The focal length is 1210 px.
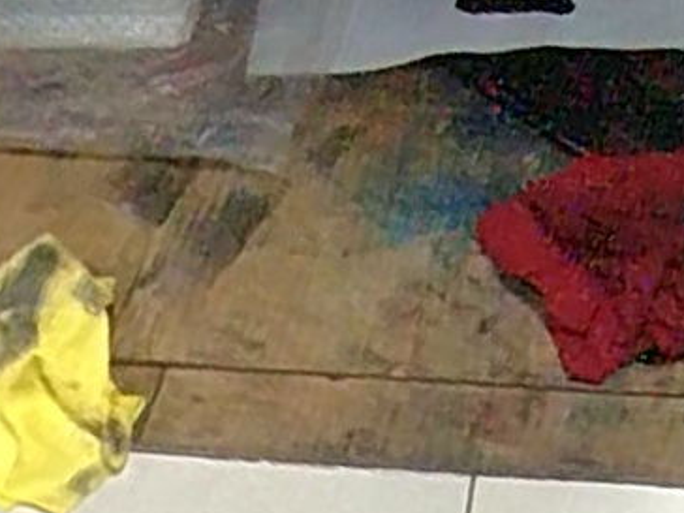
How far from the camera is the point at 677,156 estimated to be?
0.636 meters

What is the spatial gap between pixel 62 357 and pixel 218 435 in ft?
0.269

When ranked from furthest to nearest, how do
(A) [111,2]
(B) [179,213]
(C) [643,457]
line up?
(A) [111,2] → (B) [179,213] → (C) [643,457]

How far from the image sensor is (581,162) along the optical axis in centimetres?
64.8

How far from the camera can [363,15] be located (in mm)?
1043

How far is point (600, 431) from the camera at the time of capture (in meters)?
0.550

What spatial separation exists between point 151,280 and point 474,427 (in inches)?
7.69

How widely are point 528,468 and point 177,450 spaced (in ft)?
0.545

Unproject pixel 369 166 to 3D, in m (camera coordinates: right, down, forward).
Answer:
(0.016, -0.052, 0.694)

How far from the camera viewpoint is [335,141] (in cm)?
71.5

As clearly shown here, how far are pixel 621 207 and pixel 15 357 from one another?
310mm

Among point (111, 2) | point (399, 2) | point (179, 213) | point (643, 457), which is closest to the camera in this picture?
point (643, 457)

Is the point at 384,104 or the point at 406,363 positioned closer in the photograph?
the point at 406,363

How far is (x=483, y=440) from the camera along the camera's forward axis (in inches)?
21.87

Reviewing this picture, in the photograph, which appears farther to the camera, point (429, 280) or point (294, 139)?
point (294, 139)

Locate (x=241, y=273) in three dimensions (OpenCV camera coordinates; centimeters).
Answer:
(-5.2, 0.9, 64.6)

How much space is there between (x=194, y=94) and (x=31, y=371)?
0.223 m

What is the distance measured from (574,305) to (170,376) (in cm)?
20.1

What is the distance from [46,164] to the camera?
0.723 metres

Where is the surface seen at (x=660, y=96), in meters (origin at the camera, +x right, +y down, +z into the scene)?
(0.183, -0.092, 0.683)

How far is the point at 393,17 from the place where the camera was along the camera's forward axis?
102.0 centimetres

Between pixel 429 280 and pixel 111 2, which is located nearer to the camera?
pixel 429 280

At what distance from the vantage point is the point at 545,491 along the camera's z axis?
1.754ft
